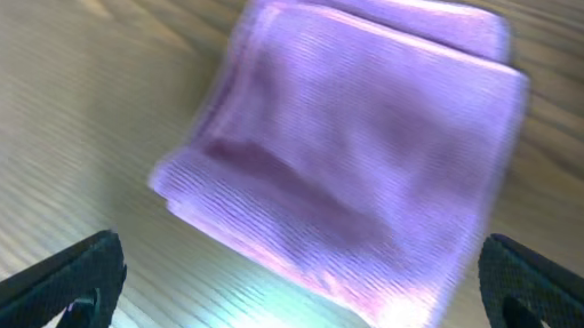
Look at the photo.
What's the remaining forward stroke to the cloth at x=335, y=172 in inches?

3.7 inches

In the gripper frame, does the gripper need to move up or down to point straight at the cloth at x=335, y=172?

Down

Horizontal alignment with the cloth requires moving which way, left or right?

Right

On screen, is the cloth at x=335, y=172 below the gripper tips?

No

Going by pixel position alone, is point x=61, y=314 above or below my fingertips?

Below

